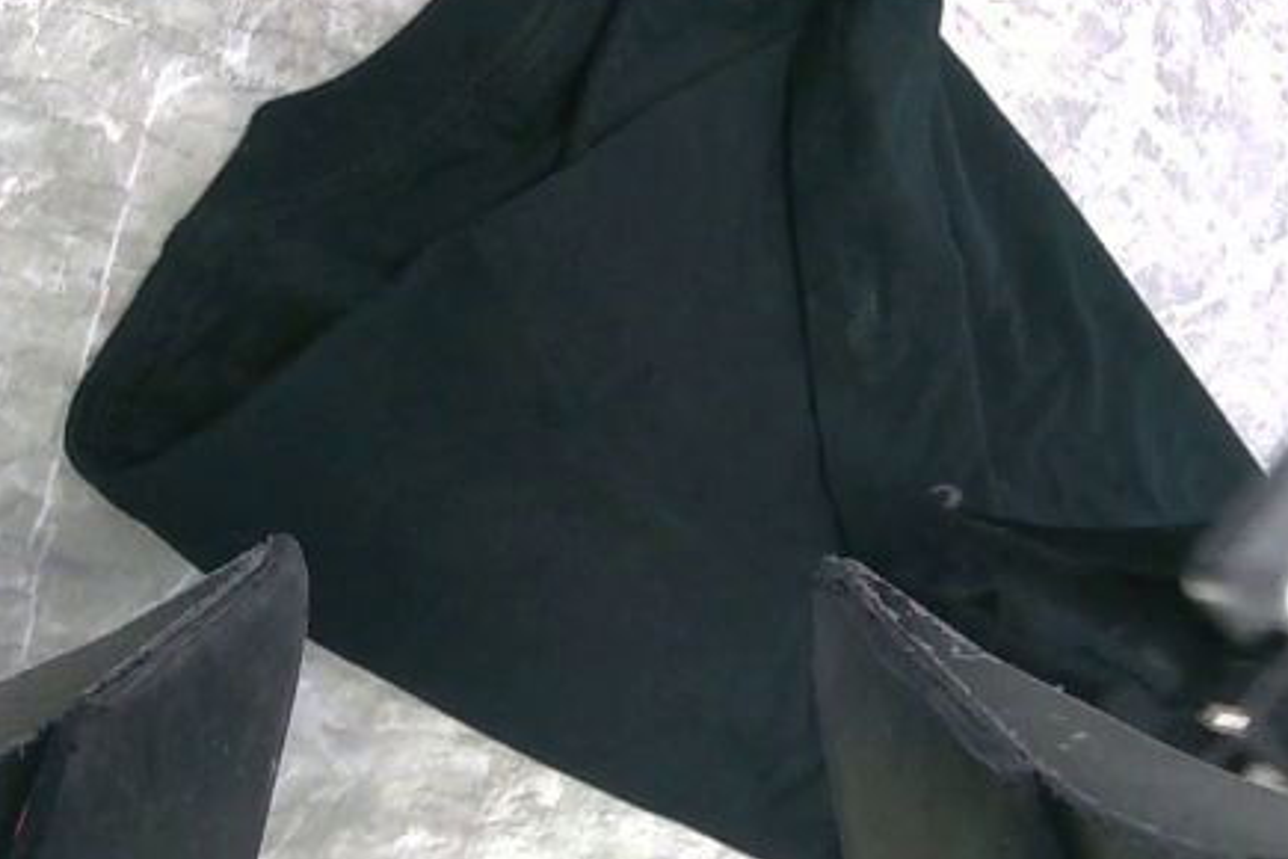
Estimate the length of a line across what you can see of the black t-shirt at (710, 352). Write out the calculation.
Real size ~ 23.4 cm
Endpoints: (445, 709), (943, 42)
Apparent size = sqrt((943 - 445)**2 + (709 - 42)**2) = 832 px
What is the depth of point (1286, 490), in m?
0.193
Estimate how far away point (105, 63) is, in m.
0.224
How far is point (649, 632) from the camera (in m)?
0.323
